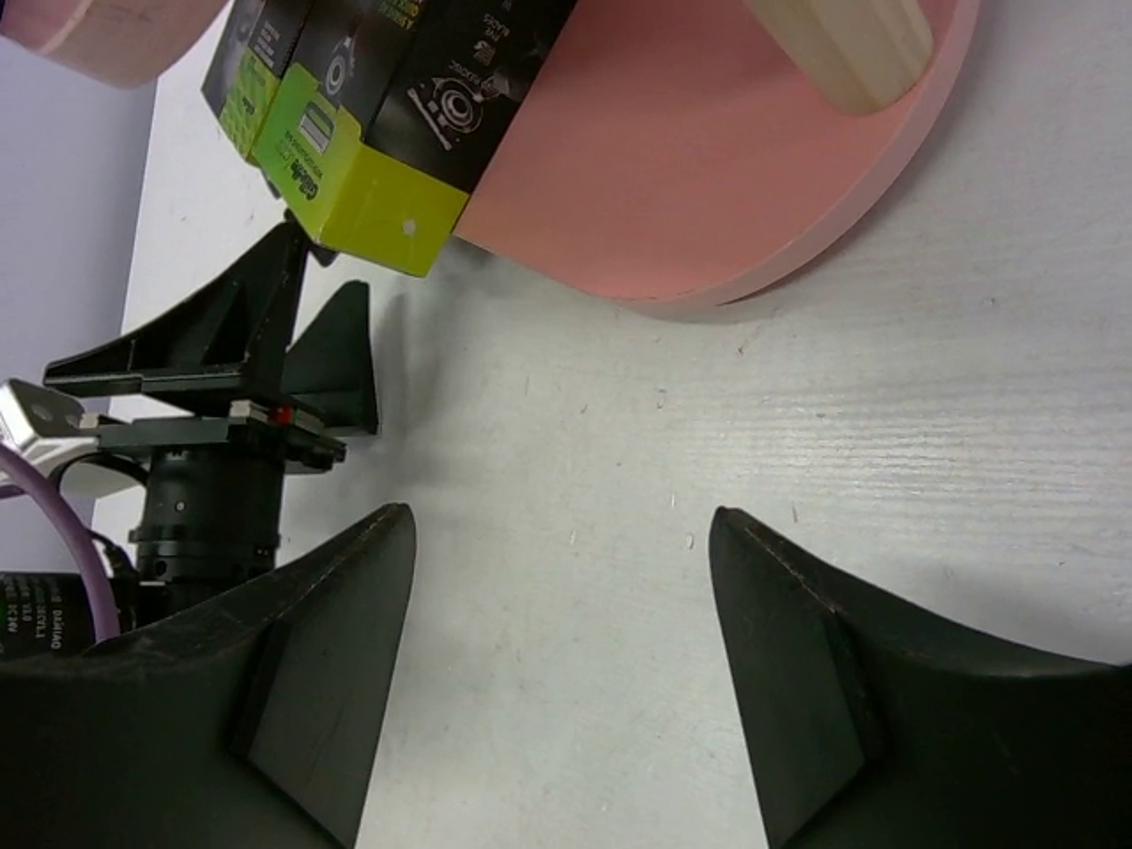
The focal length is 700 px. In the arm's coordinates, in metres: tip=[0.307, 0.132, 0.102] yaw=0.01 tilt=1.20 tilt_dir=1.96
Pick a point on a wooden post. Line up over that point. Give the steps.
Wooden post: pixel (862, 52)
Going straight down, the gripper lands at: (768, 522)
Error right in the picture ≈ 0.056 m
Error up in the picture ≈ 0.110 m
Picture right, in the arm's axes = (cos(yaw), sin(yaw)) = (cos(0.01), sin(0.01)) = (1.000, 0.010)
Picture up, in the arm's axes = (-sin(yaw), cos(yaw)) = (-0.010, 1.000)
Move = error right · picture right + error up · picture up = 0.056 · (1.000, 0.010) + 0.110 · (-0.010, 1.000) = (0.055, 0.111) m
Goal = tip + move = (0.307, 0.132) + (0.055, 0.111) = (0.362, 0.243) m
Length of the move = √(0.055² + 0.111²) = 0.124 m
Lined up before moving (within 0.02 m)? 0.124 ≥ 0.02, so no
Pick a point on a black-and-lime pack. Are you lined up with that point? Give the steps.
Black-and-lime pack: pixel (402, 92)
Going straight down, the gripper lands at: (768, 522)
Error right in the picture ≈ -0.099 m
Error up in the picture ≈ 0.160 m
Picture right, in the arm's axes = (cos(yaw), sin(yaw)) = (cos(0.01), sin(0.01)) = (1.000, 0.010)
Picture up, in the arm's axes = (-sin(yaw), cos(yaw)) = (-0.010, 1.000)
Move = error right · picture right + error up · picture up = -0.099 · (1.000, 0.010) + 0.160 · (-0.010, 1.000) = (-0.101, 0.159) m
Goal = tip + move = (0.307, 0.132) + (-0.101, 0.159) = (0.206, 0.291) m
Length of the move = √((-0.101)² + 0.159²) = 0.188 m
Lined up (within 0.02 m)? 0.188 ≥ 0.02, so no
